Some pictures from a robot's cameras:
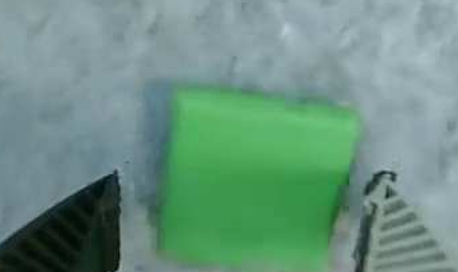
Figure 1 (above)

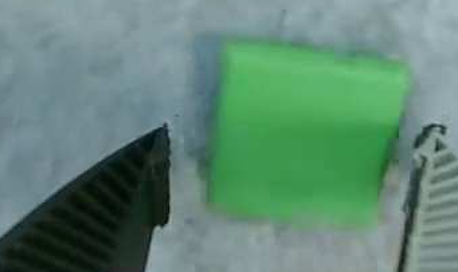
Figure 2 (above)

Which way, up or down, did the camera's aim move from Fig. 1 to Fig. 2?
down
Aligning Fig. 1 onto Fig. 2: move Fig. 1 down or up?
up
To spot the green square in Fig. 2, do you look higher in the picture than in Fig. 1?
yes
